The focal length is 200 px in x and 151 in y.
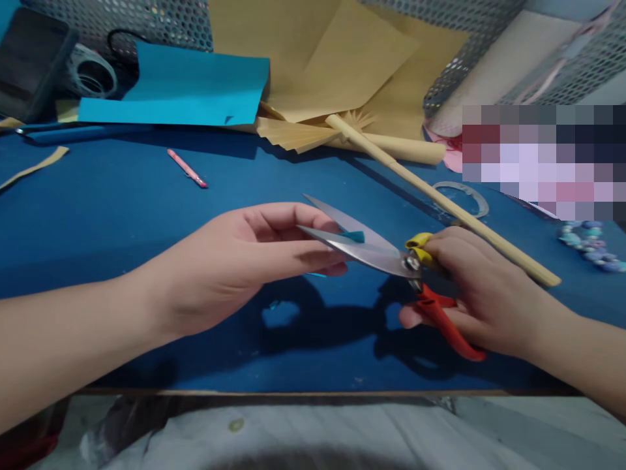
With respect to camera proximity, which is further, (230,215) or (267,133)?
(267,133)

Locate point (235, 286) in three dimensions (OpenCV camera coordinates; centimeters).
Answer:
(-3.2, 2.8, 8.2)

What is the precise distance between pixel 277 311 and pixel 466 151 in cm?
40.5

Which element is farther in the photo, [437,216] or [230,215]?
[437,216]

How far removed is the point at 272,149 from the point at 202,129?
0.361ft

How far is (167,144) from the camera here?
0.843 feet

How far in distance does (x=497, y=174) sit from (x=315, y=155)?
270mm

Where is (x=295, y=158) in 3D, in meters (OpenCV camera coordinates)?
(-0.025, -0.146, 0.298)

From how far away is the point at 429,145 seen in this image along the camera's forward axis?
1.108 ft

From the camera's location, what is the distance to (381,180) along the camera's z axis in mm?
309

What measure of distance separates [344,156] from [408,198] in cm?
12.7

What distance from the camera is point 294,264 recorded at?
0.088 metres

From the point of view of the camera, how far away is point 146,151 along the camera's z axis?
0.241 meters

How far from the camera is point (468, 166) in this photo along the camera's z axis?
34.0 centimetres

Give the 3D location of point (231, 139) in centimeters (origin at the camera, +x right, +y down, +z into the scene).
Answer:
(-12.0, -18.4, 29.0)

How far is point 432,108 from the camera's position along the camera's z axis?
0.460 metres

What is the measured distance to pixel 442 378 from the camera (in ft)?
0.574

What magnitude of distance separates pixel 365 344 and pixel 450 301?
0.081 meters

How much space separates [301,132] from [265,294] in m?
0.280

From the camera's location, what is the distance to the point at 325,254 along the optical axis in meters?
0.095
